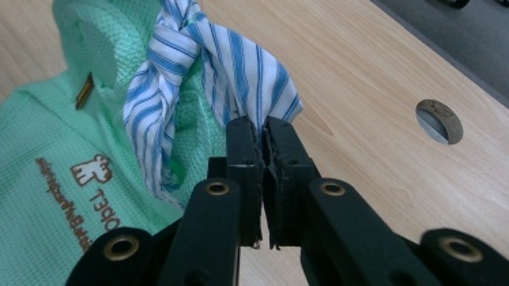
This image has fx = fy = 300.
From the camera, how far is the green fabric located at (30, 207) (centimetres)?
18 cm
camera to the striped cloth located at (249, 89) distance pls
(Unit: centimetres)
10 cm
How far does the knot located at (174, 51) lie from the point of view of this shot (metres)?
0.10 m
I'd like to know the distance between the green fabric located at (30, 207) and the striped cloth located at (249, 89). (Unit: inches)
6 in
